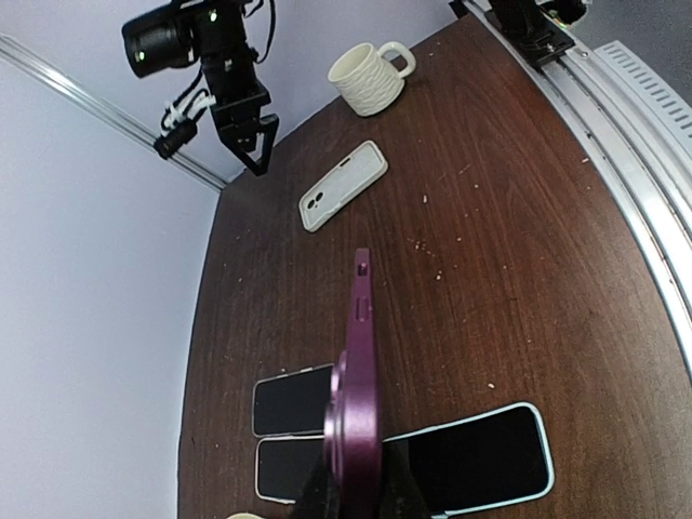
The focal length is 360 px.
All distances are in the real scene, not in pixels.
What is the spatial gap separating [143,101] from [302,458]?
2.663 ft

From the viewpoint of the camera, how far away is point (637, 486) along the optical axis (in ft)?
0.554

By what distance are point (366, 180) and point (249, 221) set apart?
0.299m

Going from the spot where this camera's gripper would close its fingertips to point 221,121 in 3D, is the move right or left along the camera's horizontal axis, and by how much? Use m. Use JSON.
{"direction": "left", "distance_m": 0.138}

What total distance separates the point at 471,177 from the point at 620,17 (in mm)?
320

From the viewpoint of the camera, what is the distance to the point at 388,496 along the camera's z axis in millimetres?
65

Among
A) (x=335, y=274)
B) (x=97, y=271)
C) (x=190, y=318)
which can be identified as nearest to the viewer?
(x=335, y=274)

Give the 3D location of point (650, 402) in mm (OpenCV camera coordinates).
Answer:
(208, 93, 188)

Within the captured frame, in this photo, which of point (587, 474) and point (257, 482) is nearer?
point (587, 474)

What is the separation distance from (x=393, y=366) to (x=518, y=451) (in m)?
0.150

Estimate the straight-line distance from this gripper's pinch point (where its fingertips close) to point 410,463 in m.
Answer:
0.222

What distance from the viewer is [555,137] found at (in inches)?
12.73

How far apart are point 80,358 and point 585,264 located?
715 millimetres

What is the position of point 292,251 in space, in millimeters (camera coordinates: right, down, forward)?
(-94, -30, 539)

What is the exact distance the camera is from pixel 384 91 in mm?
515

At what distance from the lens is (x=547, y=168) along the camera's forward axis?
0.318 m

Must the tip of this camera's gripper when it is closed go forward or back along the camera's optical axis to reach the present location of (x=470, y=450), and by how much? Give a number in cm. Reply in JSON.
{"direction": "forward", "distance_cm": 16.0}

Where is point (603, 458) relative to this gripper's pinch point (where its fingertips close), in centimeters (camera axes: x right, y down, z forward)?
(17.5, 8.1, 10.1)

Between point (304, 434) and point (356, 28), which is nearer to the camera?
point (304, 434)

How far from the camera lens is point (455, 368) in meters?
0.304

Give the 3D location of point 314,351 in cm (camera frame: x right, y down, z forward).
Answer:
(-4.9, 9.6, 42.4)

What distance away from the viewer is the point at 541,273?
285 mm

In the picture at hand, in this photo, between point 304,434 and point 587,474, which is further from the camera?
point 304,434

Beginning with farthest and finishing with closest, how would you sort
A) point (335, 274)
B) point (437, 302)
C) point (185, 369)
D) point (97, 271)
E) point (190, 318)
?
point (190, 318)
point (185, 369)
point (97, 271)
point (335, 274)
point (437, 302)

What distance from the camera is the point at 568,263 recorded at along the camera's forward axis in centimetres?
27.2

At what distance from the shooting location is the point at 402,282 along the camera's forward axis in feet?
1.251

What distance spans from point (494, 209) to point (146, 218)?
0.697 metres
